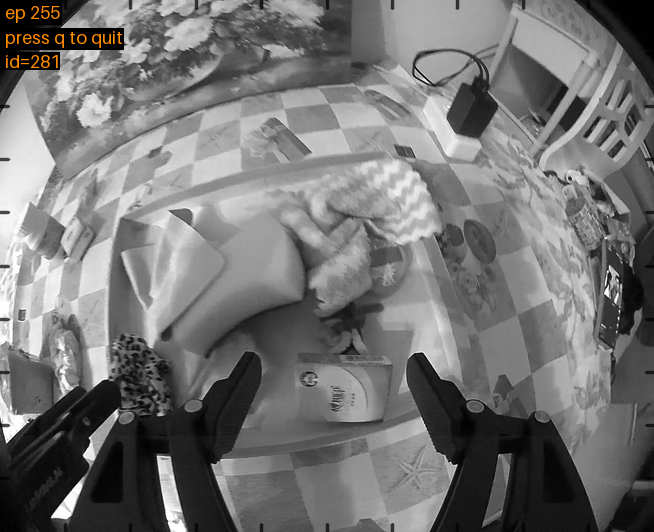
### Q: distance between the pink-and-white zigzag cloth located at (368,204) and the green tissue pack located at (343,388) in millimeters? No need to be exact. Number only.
136

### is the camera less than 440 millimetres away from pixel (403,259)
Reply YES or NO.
YES

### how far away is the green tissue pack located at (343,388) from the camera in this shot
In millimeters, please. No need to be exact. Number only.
152

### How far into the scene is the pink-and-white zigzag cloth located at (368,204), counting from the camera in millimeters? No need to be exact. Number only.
188

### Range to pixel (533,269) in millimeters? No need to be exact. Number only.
221

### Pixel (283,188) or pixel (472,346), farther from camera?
pixel (283,188)

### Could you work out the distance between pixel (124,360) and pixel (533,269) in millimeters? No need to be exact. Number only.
401

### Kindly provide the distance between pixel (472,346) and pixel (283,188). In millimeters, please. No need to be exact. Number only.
234

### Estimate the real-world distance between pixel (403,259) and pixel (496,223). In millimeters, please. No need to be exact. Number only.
151

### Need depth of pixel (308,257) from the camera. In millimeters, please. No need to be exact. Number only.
159

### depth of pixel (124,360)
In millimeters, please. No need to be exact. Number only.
131

